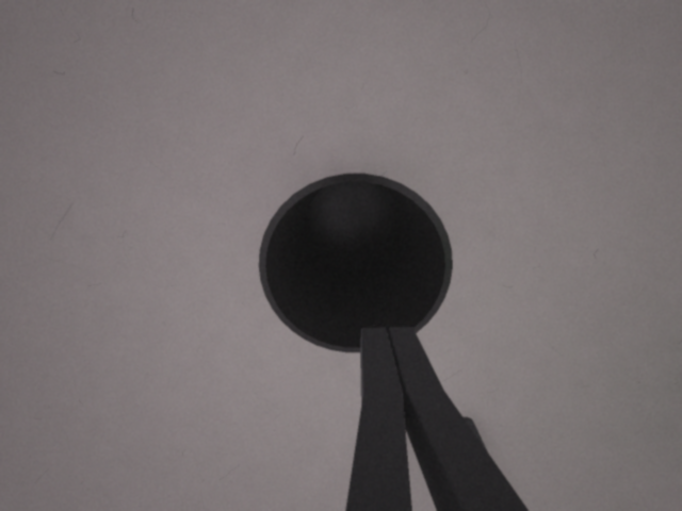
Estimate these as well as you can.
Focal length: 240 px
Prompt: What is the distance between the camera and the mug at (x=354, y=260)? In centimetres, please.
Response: 20.3 centimetres

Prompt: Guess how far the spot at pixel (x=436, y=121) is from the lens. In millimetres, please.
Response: 171 millimetres

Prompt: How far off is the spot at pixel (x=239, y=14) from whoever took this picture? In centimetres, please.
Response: 15.6 centimetres

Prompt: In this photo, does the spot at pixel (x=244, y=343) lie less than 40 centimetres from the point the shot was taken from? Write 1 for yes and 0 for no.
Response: 1

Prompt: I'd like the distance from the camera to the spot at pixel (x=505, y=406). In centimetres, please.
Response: 25.2 centimetres

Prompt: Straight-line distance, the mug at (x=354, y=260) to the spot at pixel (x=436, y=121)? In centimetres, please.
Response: 11.7 centimetres

